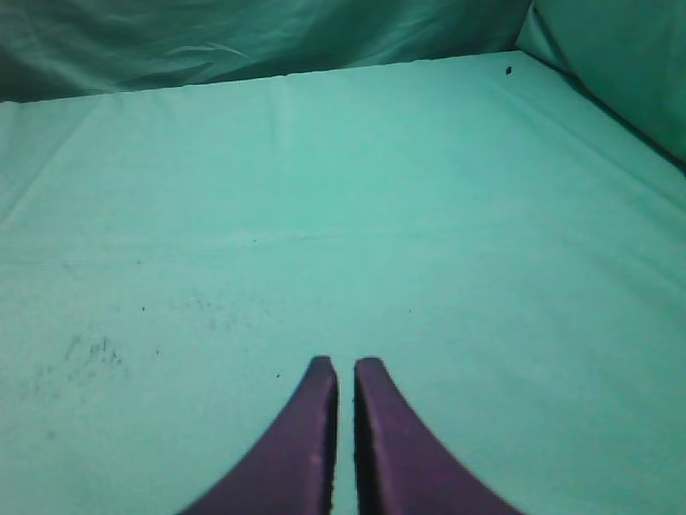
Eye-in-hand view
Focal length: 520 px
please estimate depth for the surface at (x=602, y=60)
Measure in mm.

roughly 518 millimeters

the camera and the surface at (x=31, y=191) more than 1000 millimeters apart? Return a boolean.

false

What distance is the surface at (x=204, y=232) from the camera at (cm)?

roughly 42.3 centimeters

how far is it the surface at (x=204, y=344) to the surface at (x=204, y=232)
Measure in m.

roughly 0.124 meters

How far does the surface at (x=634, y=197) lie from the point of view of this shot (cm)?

roughly 40.3 centimeters

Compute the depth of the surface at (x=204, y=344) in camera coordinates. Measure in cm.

roughly 32.5 centimeters

